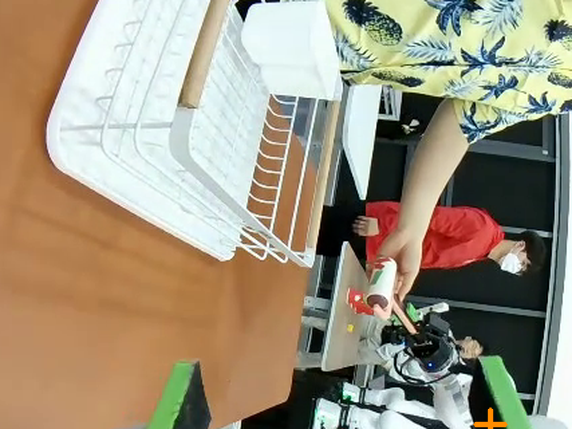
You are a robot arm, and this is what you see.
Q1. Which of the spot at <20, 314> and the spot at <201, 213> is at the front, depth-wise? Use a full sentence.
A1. The spot at <20, 314> and the spot at <201, 213> differ in depth, and the closer of them is the spot at <20, 314>.

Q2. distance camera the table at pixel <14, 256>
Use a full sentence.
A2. In this image, the depth of the table at pixel <14, 256> is roughly 33.7 centimeters.

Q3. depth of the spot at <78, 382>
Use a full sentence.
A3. The camera sees the spot at <78, 382> at a depth of 41.8 centimeters.

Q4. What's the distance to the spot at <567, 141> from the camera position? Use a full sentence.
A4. Seen from the camera, the spot at <567, 141> lies at a depth of 350.9 centimeters.

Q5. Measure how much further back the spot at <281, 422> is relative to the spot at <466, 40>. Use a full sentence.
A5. Along the optical axis, the spot at <281, 422> is offset behind the spot at <466, 40> by 133.2 centimeters.

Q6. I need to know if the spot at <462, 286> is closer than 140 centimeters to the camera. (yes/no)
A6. No

